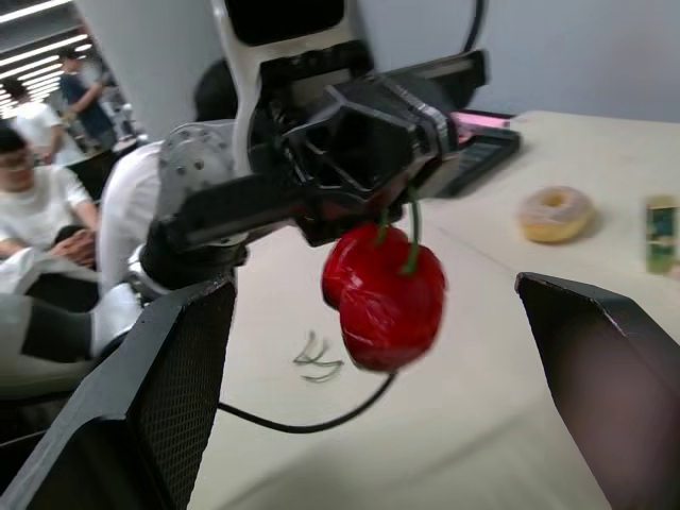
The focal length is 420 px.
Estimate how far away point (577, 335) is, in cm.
7.7
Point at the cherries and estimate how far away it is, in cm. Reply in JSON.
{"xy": [384, 287], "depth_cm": 9.4}
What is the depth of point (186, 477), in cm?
6.9
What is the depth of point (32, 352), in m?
0.257
